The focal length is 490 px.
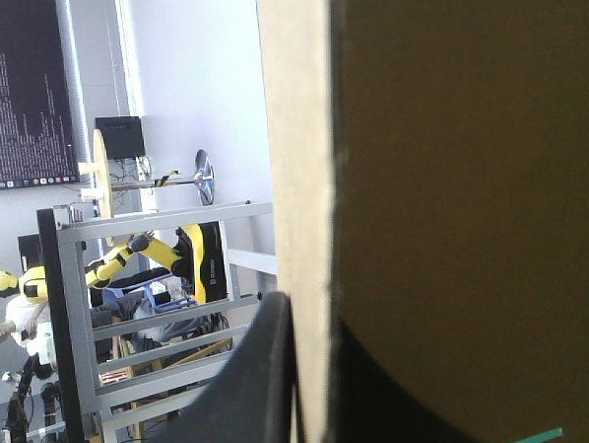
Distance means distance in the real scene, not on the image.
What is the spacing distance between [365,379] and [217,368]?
5.980ft

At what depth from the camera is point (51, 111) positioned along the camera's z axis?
14.397 ft

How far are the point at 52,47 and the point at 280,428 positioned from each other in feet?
16.336

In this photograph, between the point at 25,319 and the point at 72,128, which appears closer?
the point at 25,319

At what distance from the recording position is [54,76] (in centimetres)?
434.1

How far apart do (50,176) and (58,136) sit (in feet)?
1.210

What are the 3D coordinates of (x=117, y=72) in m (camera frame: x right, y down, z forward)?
(-1.668, -1.408, 4.569)

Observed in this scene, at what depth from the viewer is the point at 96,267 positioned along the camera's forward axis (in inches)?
133.62

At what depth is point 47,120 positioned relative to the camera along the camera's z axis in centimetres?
439.0

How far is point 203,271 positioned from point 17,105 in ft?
7.880

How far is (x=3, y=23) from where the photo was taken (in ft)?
13.404

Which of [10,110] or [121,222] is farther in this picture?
[10,110]

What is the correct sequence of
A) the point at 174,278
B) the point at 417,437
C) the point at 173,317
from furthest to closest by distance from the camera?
the point at 174,278 > the point at 173,317 > the point at 417,437

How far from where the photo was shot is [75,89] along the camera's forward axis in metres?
4.436

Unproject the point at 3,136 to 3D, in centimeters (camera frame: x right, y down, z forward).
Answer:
(-254.4, -74.4, 427.0)

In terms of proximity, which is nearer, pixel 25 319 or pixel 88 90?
pixel 25 319

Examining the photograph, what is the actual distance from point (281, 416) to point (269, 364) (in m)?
0.014

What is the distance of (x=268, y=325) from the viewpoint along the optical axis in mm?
99

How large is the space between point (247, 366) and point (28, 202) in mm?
5002

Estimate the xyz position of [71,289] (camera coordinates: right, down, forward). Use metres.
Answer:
(-0.761, 0.231, 1.686)

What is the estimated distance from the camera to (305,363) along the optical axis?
0.319 feet

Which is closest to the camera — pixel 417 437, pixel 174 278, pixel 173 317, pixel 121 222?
pixel 417 437

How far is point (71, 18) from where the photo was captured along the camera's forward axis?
4318mm
